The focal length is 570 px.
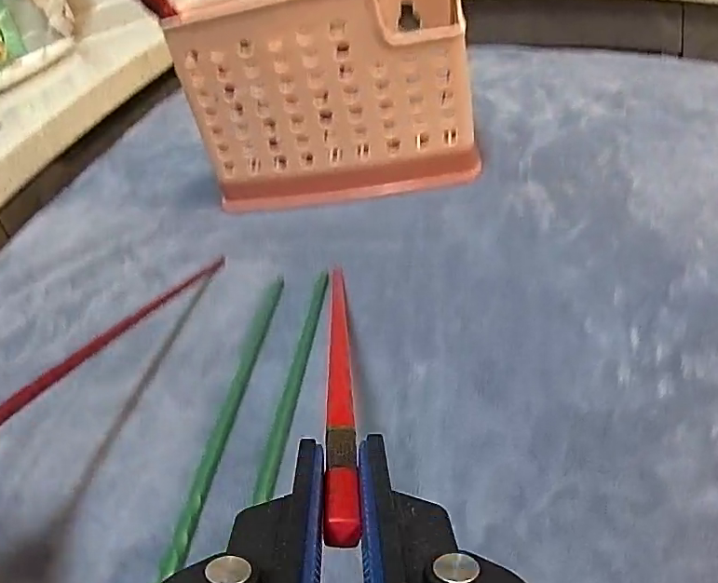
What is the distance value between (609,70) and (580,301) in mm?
332

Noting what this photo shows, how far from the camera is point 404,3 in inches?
14.00

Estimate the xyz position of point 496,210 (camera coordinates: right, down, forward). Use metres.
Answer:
(0.086, -0.051, 0.351)

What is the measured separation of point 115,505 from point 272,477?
79 mm

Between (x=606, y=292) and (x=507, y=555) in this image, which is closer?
(x=507, y=555)

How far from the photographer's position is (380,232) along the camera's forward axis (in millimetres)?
356

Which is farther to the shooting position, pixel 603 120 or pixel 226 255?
pixel 603 120

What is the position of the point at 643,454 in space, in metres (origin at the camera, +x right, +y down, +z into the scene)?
(0.117, 0.066, 0.211)

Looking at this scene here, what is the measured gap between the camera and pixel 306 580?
73 millimetres

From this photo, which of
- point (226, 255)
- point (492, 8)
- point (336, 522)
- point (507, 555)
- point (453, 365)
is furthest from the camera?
point (492, 8)

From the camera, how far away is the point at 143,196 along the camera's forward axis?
1.502 ft

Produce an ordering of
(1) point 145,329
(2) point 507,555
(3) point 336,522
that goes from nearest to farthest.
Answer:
(3) point 336,522 < (2) point 507,555 < (1) point 145,329

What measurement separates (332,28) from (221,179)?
139 millimetres

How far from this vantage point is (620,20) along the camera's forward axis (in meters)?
0.667

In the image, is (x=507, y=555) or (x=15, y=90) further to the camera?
(x=15, y=90)

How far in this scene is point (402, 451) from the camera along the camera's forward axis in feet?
0.779

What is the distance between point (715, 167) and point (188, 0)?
35.97 inches

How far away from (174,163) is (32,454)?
30.4 centimetres

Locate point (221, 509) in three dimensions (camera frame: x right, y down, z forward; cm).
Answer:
(-5.9, 9.3, 22.9)

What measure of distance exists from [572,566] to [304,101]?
0.966 ft

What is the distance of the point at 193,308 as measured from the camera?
1.095 feet

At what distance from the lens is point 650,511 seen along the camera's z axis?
192 mm

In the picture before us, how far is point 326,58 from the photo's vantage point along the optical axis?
0.326m
